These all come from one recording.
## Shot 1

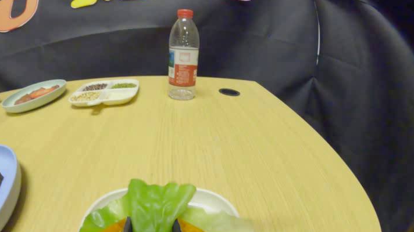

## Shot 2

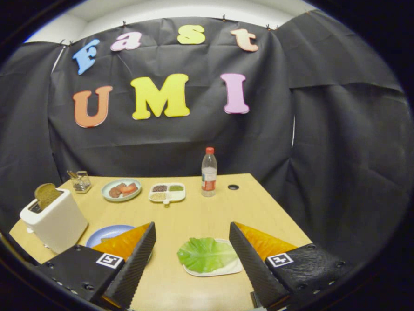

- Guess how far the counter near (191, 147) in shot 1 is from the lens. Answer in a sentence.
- The counter near (191, 147) in shot 1 lies at roughly 26.5 centimetres from the camera.
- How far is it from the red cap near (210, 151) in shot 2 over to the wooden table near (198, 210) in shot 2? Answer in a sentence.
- From the red cap near (210, 151) in shot 2 to the wooden table near (198, 210) in shot 2 it is 26.5 centimetres.
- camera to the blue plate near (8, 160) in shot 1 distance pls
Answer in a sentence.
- The range from the camera to the blue plate near (8, 160) in shot 1 is 14.0 centimetres.
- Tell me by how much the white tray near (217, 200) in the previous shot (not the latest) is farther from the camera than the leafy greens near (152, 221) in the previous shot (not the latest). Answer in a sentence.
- Measured from the camera, the white tray near (217, 200) in the previous shot (not the latest) sits behind the leafy greens near (152, 221) in the previous shot (not the latest) by 4.6 centimetres.
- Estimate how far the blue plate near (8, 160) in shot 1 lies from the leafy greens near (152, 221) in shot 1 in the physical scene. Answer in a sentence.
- The distance separating the leafy greens near (152, 221) in shot 1 and the blue plate near (8, 160) in shot 1 is roughly 23.7 centimetres.
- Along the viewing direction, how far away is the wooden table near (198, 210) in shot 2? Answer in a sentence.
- From the lens, the wooden table near (198, 210) in shot 2 is about 52.3 centimetres away.
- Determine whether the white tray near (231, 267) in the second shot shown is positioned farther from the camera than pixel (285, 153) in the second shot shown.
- no
